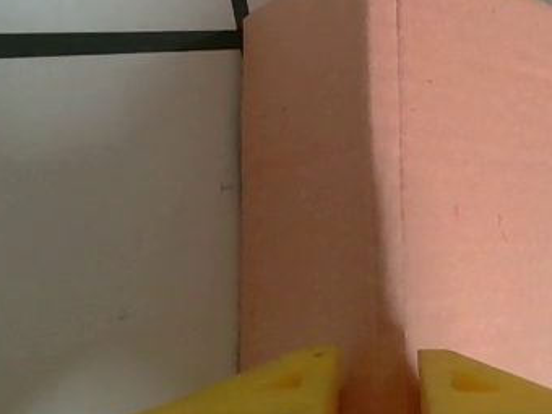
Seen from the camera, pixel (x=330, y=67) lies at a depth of 4.0 inches.
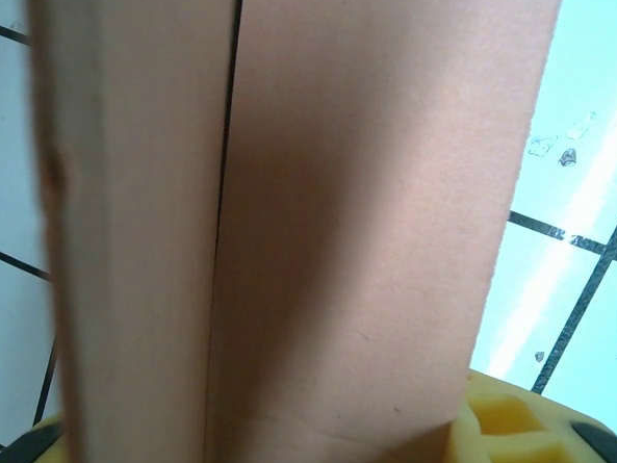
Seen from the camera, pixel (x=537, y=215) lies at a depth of 5.9 inches.
